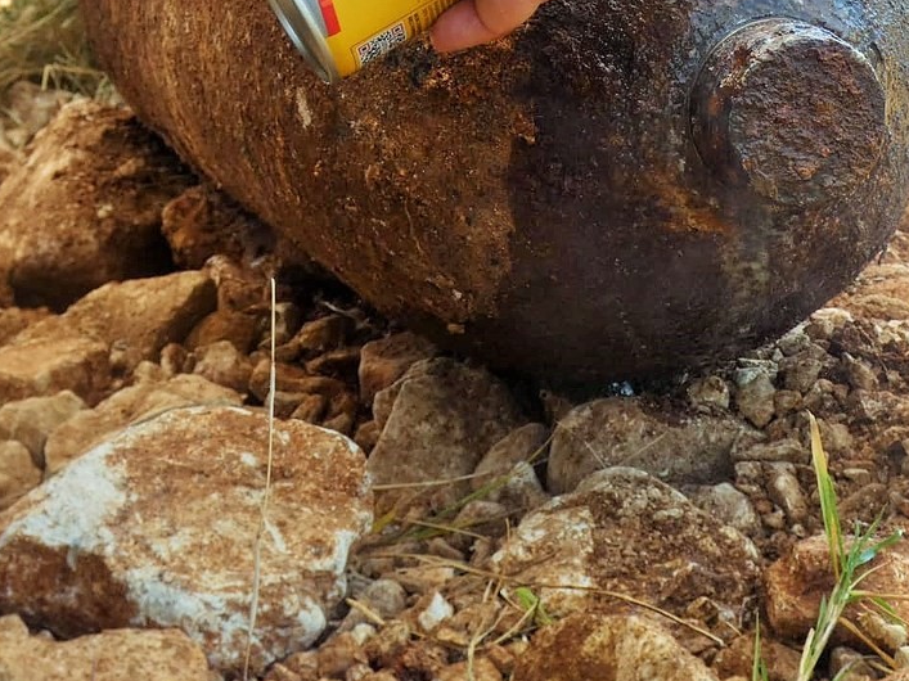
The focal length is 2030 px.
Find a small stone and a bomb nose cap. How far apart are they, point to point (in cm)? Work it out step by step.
Small stone: pixel (184, 536), depth ≈ 72.4 cm
Bomb nose cap: pixel (788, 113), depth ≈ 67.6 cm
Gap in the image plane ≈ 25.9 cm
Depth gap = 72.4 − 67.6 = 4.8 cm
Total distance = √(gap in the image plane² + depth gap²) = √(25.9² + 4.8²) = 26.3 cm
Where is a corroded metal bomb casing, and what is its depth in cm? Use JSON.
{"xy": [568, 118], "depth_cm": 71.4}
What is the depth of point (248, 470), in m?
0.761
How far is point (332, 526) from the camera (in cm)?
74.2
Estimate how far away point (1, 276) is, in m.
1.044
